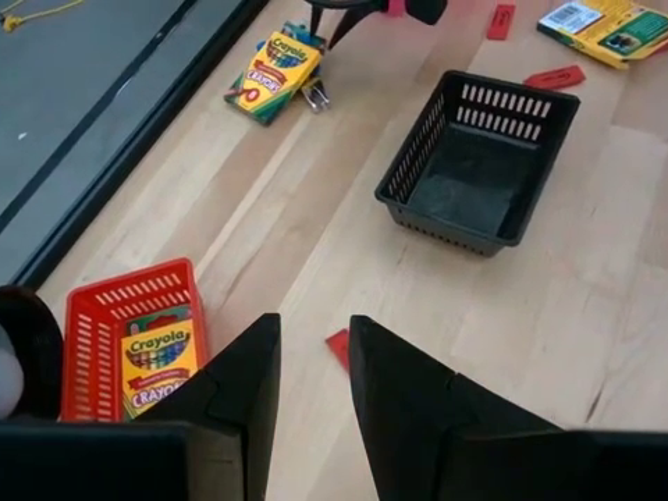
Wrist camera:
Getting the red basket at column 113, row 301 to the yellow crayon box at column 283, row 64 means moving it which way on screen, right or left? Right
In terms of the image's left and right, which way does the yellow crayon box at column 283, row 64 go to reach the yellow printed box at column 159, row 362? Left
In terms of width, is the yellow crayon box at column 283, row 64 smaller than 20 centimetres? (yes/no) Yes
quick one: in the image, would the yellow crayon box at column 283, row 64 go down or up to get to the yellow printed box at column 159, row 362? Down
